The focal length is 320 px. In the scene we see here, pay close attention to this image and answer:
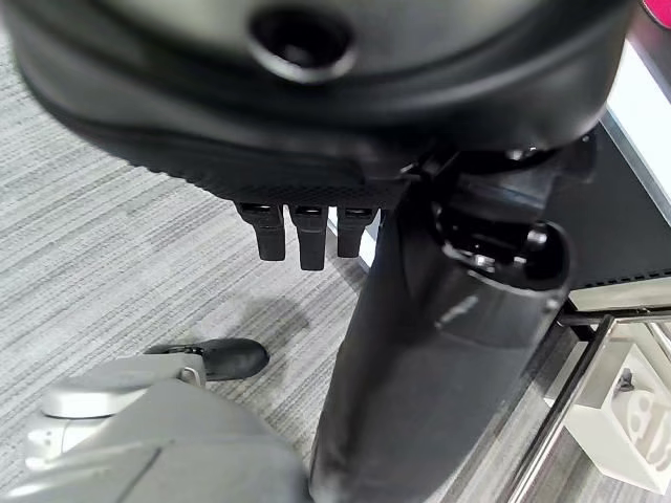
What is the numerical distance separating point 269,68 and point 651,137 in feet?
1.042

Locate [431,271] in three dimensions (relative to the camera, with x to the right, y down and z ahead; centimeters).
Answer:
(1.6, 0.2, 6.4)

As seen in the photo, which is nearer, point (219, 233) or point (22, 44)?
point (22, 44)

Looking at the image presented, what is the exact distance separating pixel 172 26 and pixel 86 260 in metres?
0.672

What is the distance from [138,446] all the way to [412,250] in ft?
0.821

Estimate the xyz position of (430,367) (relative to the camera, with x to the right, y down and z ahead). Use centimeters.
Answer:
(1.8, 2.3, 7.1)

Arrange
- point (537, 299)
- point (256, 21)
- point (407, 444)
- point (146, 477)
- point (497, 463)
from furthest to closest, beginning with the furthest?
point (497, 463) > point (146, 477) > point (407, 444) > point (537, 299) > point (256, 21)

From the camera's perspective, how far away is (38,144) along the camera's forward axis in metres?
0.559

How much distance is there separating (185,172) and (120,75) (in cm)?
2.1

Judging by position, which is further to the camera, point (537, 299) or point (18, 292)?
point (18, 292)

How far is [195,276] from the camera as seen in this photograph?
600 mm

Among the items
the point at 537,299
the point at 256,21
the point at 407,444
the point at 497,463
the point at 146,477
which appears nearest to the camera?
the point at 256,21

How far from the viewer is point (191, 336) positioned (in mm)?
582

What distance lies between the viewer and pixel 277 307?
638 mm

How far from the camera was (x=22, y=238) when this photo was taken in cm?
52.9

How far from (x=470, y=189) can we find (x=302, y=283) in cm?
61.7

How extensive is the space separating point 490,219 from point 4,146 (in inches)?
32.04

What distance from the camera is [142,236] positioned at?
1.918ft

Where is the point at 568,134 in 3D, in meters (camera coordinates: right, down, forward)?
(0.036, -0.021, 0.053)

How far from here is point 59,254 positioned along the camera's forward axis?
0.542m

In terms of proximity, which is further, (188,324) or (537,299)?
(188,324)

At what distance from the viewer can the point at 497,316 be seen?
0.063 metres

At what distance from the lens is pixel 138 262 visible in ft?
1.889
